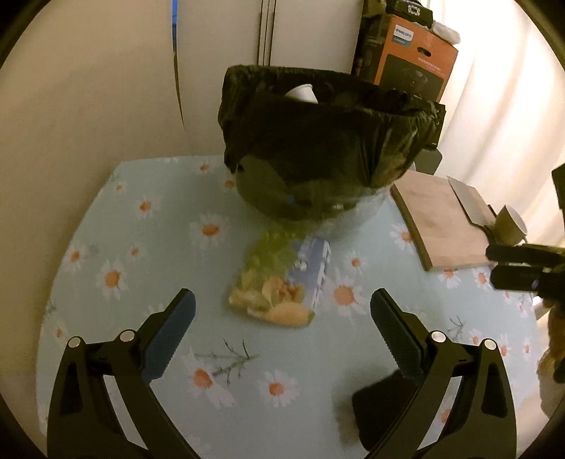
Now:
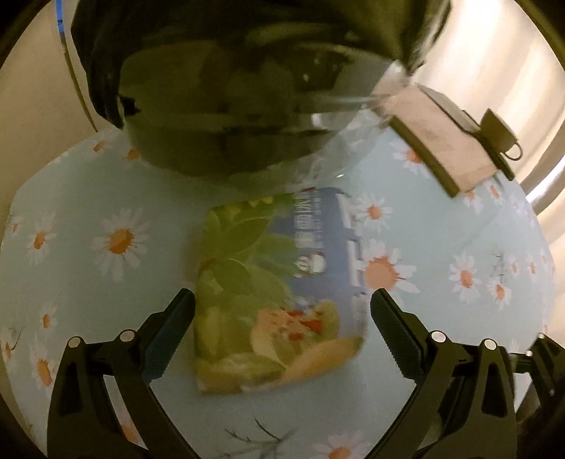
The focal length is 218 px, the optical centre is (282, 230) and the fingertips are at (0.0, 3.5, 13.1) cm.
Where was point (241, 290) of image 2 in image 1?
[267, 265]
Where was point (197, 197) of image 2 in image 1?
[261, 222]
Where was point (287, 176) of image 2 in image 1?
[308, 227]
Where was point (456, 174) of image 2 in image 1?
[435, 254]
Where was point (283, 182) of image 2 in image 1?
[305, 229]
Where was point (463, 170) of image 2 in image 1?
[447, 253]
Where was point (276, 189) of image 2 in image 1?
[300, 231]
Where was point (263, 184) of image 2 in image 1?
[295, 227]
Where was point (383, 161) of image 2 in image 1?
[379, 236]
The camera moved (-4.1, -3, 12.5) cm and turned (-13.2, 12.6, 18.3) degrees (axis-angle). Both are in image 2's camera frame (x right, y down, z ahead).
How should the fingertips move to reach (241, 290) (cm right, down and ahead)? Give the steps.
In image 1: (267, 265)
Lens distortion: small
Without the rotation = (267, 265) rotated by (13.2, -12.6, -18.3) degrees = (223, 226)
Disparity in y = 226 - 290 = -64 px
Pixels from centre = 226 - 230 = -4 px
Depth = (focal length × move down - pixels from centre × move ahead) / disparity = (218 × (-3) - (-4) × 12.5) / (-64) = (-654 - (-50)) / (-64) = -604 / (-64) = 9.4 cm
Right of the camera = (x - centre x) × depth / focal length = (241 - 282) × 9.4 / 218 = -1.8 cm
Down from the camera = (y - centre y) × depth / focal length = (290 - 230) × 9.4 / 218 = 2.6 cm
Offset = (right, down, depth) - fingertips = (-1.8, 2.6, 9.4) - (0.0, 3.5, 13.1) = (-1.8, -0.9, -3.7) cm
Between the fingers? maybe
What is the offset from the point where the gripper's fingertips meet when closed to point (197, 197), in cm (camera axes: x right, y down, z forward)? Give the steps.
In image 1: (261, 222)
Lens distortion: too large to triangulate
Depth ≈ 15.6 cm
Right of the camera ≈ -6.5 cm
Down from the camera ≈ -2.5 cm
Offset = (right, down, depth) - fingertips = (-6.5, -2.5, 15.6) - (0.0, 3.5, 13.1) = (-6.5, -6.0, 2.5) cm
Between the fingers? no
